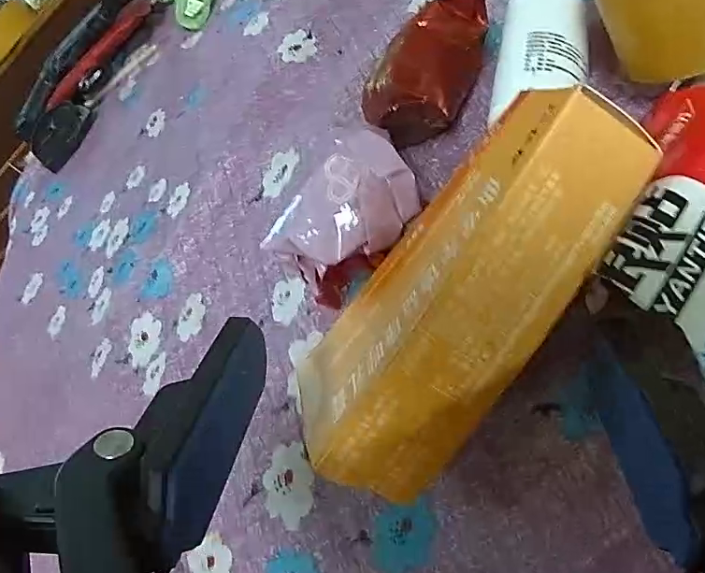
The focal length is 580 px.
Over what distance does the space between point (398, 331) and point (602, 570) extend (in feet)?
0.240

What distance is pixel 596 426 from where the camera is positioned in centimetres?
12.7

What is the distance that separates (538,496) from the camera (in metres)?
0.128

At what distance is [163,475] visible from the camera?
0.257 feet

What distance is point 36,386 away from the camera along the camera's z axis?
0.306 metres

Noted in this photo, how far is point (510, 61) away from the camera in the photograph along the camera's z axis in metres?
0.158

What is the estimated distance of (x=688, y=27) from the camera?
11.9cm

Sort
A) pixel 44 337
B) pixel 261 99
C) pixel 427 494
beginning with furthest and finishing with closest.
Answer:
pixel 44 337
pixel 261 99
pixel 427 494

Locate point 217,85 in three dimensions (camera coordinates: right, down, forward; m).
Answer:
(-0.088, -0.123, 0.341)

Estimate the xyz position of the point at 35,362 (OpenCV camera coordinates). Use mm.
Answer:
(-198, 55, 321)

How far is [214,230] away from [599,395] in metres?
0.199

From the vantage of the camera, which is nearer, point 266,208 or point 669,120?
point 669,120

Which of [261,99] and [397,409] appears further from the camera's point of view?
[261,99]

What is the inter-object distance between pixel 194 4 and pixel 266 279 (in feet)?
1.090

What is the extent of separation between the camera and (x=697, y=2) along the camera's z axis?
0.114 m

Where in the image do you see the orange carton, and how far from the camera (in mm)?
[478, 293], 108 mm

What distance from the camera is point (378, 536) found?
0.488 feet

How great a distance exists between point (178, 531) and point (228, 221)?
0.194 meters
